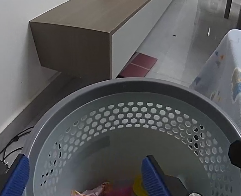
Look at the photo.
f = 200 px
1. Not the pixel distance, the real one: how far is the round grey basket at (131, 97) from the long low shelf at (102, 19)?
426 mm
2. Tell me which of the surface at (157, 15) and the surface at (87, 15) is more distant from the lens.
the surface at (157, 15)
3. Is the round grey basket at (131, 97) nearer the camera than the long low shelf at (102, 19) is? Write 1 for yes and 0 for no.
1
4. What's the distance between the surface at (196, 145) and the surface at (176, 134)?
38 mm
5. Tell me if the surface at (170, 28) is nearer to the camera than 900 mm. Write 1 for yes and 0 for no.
0
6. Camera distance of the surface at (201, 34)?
1519 mm
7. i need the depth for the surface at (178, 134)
305 mm
